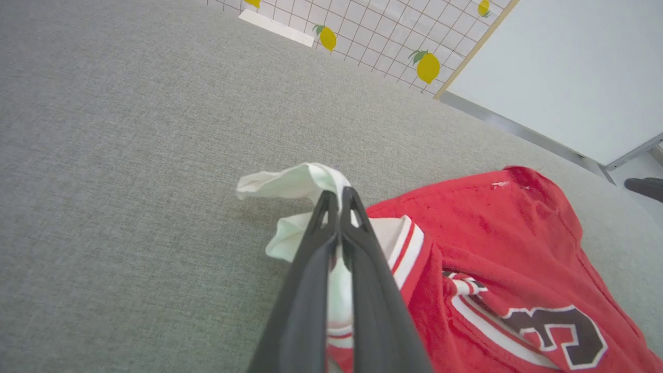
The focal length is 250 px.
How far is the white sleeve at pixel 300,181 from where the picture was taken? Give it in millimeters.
About 124 millimetres.

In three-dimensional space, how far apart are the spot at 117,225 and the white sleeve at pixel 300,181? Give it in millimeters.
About 109 millimetres.

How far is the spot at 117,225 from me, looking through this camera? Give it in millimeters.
About 138 millimetres.

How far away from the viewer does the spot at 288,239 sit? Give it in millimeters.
About 140 millimetres.

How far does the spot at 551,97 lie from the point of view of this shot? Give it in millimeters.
About 1053 millimetres.

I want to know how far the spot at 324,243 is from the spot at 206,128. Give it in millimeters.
About 159 millimetres.

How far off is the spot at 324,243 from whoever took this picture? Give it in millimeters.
About 76 millimetres.

